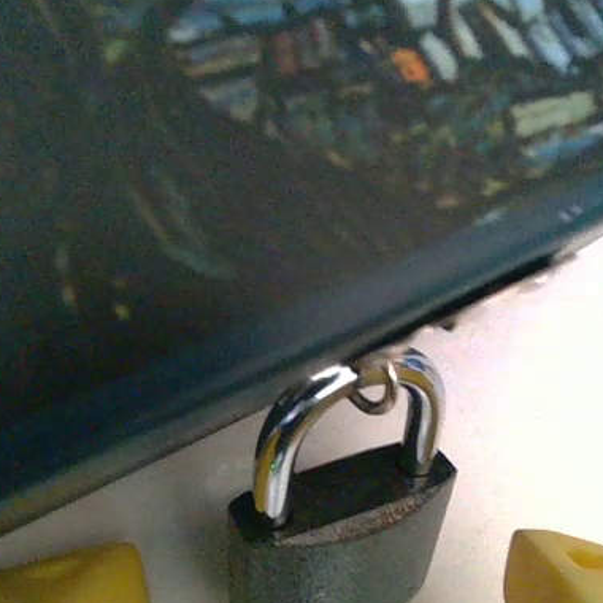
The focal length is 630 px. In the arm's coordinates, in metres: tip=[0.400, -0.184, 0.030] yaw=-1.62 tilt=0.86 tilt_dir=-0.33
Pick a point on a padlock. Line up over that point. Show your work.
Padlock: pixel (338, 548)
Where the gripper would land: (318, 561)
Offset right in the picture ≈ -0.001 m
Offset up in the picture ≈ 0.002 m
Picture right, in the arm's axes = (cos(yaw), sin(yaw)) = (cos(-1.62), sin(-1.62)) = (-0.049, -0.999)
Picture up, in the arm's axes = (-sin(yaw), cos(yaw)) = (0.999, -0.049)
Move = offset right × picture right + offset up × picture up = -0.001 × (-0.049, -0.999) + 0.002 × (0.999, -0.049) = (0.002, 0.001) m
Goal = tip + move = (0.400, -0.184) + (0.002, 0.001) = (0.402, -0.183) m
Length of the move = √(0.002² + 0.001²) = 0.002 m
Lined up before moving (within 0.02 m)? 0.002 < 0.02, so yes
